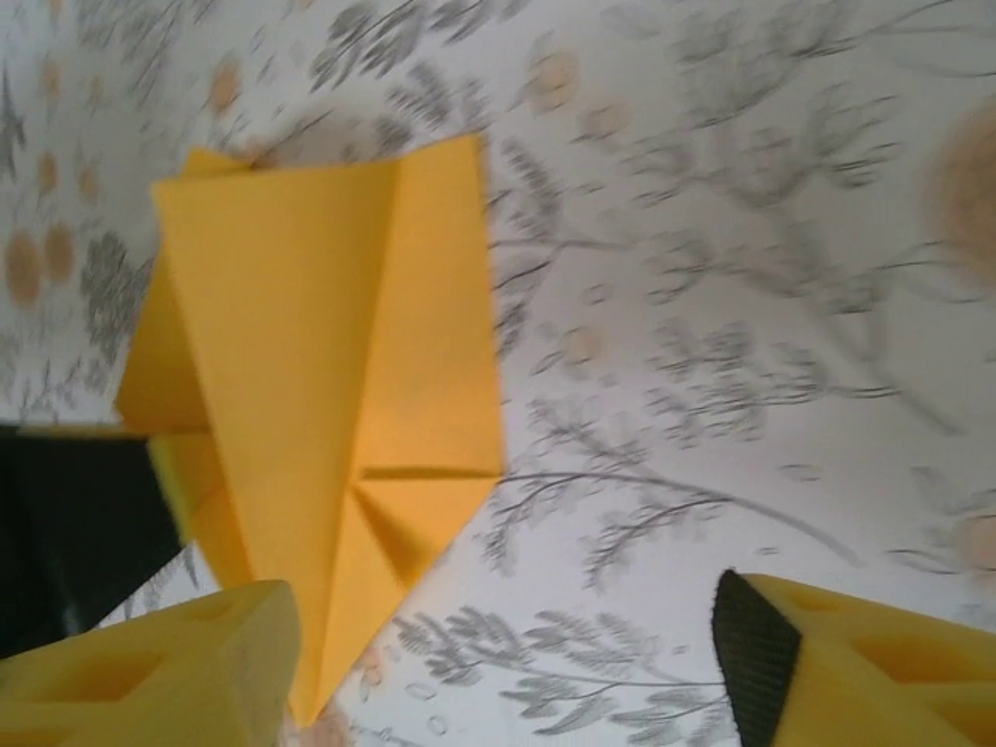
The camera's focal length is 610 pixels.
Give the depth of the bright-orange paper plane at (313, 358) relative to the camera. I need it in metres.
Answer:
It's about 0.181 m away.
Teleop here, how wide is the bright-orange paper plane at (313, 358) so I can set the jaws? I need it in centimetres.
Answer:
Just about 10.1 cm.
